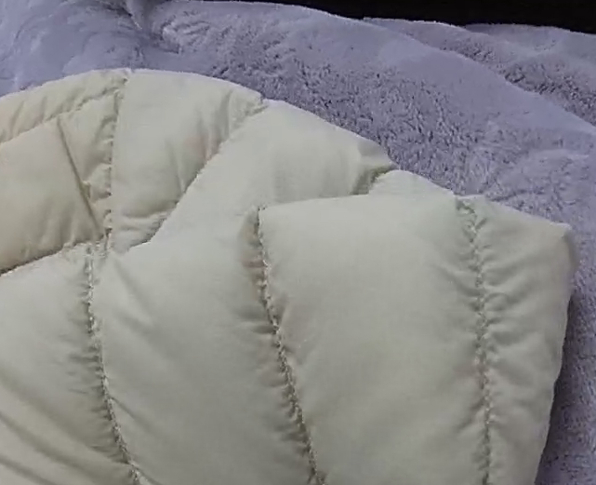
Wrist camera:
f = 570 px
### How much is the distance from the spot at pixel (x=201, y=200) to the spot at pixel (x=89, y=143) in metres?
0.050 metres

### Is the spot at pixel (x=390, y=436) farther from the camera than the spot at pixel (x=201, y=200), or is it the other way around?
the spot at pixel (x=201, y=200)

### Report the depth value at the spot at pixel (x=110, y=420). I need it in metres.
0.118 metres

### how far away is the spot at pixel (x=110, y=420) from the spot at pixel (x=225, y=443)
I need it in metres.
0.028 metres

### i need the depth for the spot at pixel (x=89, y=143)
I need it in metres.
0.164 metres

### What depth would a depth sensor at the camera report for the spot at pixel (x=225, y=443) in metres?
0.110 metres

### Can you tell how far the spot at pixel (x=287, y=328) is from the camera in metres?
0.109 metres

### Estimate the real-world distance between the spot at pixel (x=581, y=201) and the spot at pixel (x=287, y=328). I need it in metres.
0.083 metres

